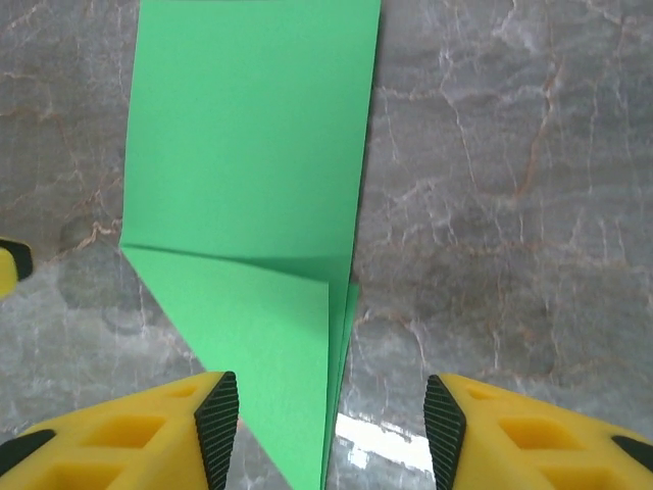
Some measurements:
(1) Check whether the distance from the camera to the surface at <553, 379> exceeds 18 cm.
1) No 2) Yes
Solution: 1
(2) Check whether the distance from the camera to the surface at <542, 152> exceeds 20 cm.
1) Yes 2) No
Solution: 2
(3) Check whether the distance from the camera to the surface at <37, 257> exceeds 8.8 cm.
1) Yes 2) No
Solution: 1
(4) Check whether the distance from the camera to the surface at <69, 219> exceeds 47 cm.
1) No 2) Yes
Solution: 1
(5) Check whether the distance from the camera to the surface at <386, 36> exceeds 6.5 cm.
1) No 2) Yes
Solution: 2
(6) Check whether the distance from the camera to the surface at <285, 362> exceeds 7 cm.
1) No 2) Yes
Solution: 2
